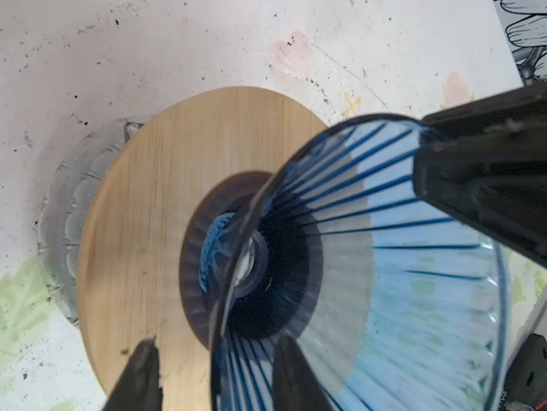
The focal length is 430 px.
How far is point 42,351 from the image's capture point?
21.6cm

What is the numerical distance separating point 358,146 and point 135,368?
0.277ft

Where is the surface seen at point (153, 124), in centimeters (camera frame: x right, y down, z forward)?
(-3.9, -2.4, 13.2)

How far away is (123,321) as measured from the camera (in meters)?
0.130

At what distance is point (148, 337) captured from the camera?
135mm

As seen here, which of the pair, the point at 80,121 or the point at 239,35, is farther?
the point at 239,35

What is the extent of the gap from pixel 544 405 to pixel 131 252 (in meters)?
0.482

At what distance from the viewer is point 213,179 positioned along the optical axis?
0.146 m

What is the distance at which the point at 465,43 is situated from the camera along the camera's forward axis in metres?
0.432

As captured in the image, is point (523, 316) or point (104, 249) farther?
point (523, 316)

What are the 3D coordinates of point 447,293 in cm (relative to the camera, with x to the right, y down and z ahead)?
(5.4, 2.4, 15.3)

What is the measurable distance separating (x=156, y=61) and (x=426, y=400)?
7.77 inches

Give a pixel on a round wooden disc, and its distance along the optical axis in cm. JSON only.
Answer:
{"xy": [138, 229], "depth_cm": 13.1}

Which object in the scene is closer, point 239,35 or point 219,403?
point 219,403

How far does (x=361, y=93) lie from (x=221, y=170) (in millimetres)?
229

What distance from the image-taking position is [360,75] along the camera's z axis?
34.5 cm

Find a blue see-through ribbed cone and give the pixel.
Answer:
(384,282)

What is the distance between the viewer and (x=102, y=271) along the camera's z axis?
0.412ft

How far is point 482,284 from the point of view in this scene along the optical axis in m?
0.148
